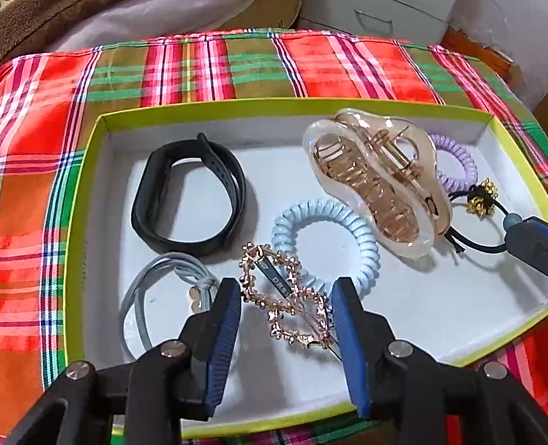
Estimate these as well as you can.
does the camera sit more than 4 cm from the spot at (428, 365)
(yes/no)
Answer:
yes
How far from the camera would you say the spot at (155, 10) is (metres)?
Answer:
0.358 m, roughly.
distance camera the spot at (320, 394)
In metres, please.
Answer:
That's 0.126 m.
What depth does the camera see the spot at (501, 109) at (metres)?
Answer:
Somewhere near 0.262 m.
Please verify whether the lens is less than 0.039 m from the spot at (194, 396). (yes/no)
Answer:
no
